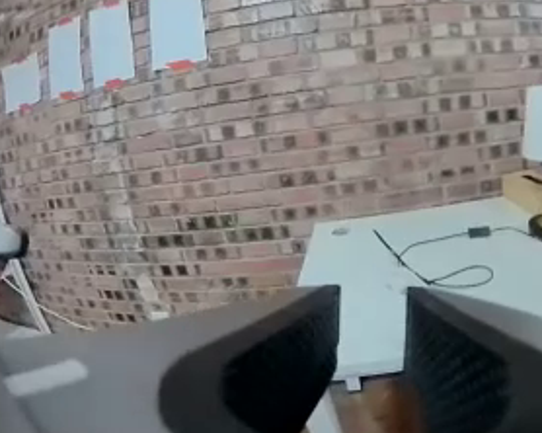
Between point (x=201, y=291) and point (x=225, y=119), the object deeper in the scene is point (x=201, y=291).
Comparing how far point (x=363, y=402) and point (x=299, y=123) are from the camera, the farther is point (x=363, y=402).
The photo places point (x=348, y=188) at a depth of 94 cm.
